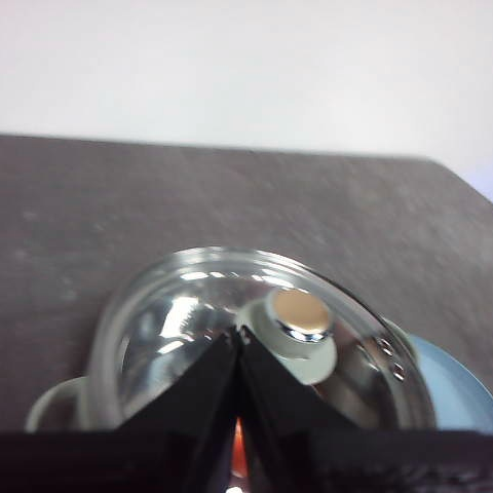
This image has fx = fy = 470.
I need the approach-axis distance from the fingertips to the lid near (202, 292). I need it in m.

About 0.24m

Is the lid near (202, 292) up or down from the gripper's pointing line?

Down

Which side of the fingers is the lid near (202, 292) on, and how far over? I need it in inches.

Left: 1in

